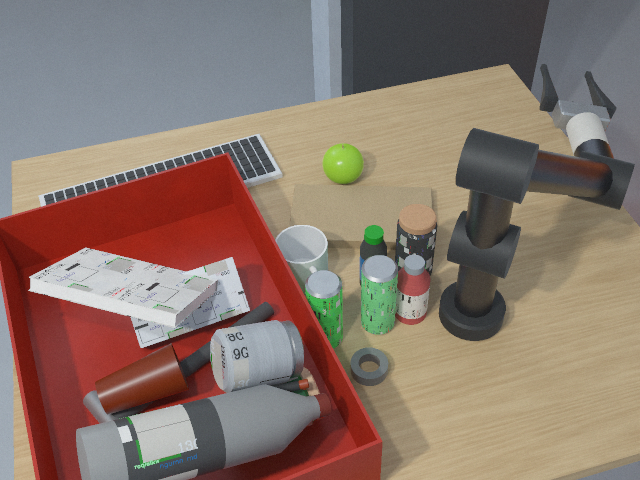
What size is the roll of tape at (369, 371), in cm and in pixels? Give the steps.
Actual span ≈ 5.9 cm
Edges: (369, 347), (369, 385)
Apparent span = 385 - 347 = 38 px
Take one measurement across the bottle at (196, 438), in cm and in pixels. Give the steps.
Actual span ≈ 31.4 cm
Edges: (79, 466), (330, 406)
Apparent span = sqrt((330 - 79)^2 + (466 - 406)^2) = 258 px
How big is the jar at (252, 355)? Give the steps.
Actual span ≈ 12.4 cm
Edges: (211, 363), (303, 347)
Apparent span = sqrt((303 - 211)^2 + (363 - 347)^2) = 93 px
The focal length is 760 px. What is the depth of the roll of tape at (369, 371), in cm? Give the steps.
Depth = focal length * actual span / apparent span = 760 * 5.9 / 38 = 118.0 cm
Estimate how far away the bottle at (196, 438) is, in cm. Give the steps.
Depth = focal length * actual span / apparent span = 760 * 31.4 / 258 = 92.5 cm
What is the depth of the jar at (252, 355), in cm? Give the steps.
Depth = focal length * actual span / apparent span = 760 * 12.4 / 93 = 101.3 cm
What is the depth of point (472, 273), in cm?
109.5
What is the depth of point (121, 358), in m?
1.170
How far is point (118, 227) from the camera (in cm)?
132.6
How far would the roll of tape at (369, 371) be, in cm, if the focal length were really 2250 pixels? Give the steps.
Depth = focal length * actual span / apparent span = 2250 * 5.9 / 38 = 349.3 cm
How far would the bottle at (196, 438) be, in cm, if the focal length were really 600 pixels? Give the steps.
Depth = focal length * actual span / apparent span = 600 * 31.4 / 258 = 73.0 cm
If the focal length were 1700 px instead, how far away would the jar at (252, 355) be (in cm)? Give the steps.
Depth = focal length * actual span / apparent span = 1700 * 12.4 / 93 = 226.7 cm
